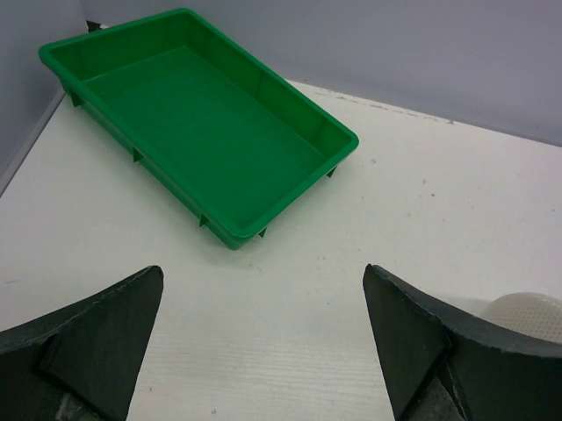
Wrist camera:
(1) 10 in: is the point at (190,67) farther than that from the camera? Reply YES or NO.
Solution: YES
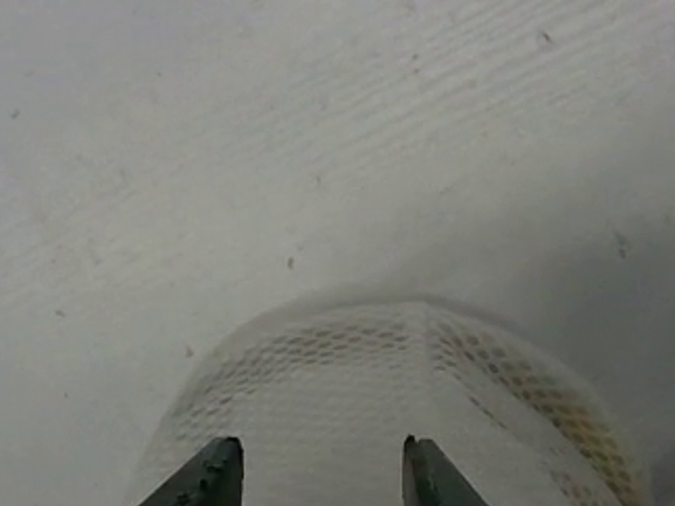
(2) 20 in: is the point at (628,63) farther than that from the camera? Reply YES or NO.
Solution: NO
